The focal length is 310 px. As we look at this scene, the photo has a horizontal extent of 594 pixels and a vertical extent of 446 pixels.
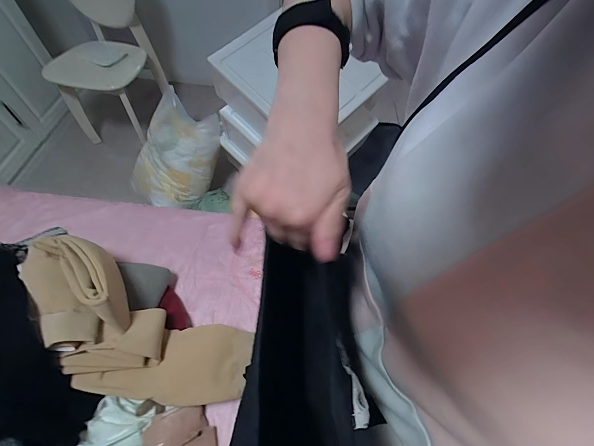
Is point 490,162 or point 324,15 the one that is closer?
point 490,162

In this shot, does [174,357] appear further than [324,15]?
Yes

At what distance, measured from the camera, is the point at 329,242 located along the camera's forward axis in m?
0.206

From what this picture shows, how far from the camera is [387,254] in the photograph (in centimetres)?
23.0

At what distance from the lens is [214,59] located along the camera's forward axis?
3.292ft

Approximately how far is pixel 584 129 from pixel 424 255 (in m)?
0.098

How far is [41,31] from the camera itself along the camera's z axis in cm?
168.9

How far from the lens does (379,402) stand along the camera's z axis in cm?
25.7

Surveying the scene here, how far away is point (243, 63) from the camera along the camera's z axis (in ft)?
3.512

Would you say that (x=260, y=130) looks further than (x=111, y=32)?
No

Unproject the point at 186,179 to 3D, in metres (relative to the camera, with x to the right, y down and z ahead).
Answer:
(-0.488, -0.193, 1.363)

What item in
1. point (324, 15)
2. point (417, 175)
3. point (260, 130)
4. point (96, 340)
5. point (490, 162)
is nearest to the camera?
point (490, 162)

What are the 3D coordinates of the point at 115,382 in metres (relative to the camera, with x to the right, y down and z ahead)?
(-0.383, 0.336, 0.649)

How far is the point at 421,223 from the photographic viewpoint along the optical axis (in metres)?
0.198

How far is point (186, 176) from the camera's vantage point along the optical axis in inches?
53.40

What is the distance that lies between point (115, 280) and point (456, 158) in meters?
0.793

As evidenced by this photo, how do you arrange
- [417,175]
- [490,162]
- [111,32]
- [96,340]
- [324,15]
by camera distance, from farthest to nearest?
[111,32]
[96,340]
[324,15]
[417,175]
[490,162]

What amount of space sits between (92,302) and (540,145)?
0.720 m

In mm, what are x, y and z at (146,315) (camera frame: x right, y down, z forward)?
(-348, 215, 715)

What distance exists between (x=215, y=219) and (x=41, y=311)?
20.46 inches

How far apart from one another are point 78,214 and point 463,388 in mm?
1176

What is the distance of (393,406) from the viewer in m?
0.239

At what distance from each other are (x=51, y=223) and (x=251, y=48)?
88.9cm
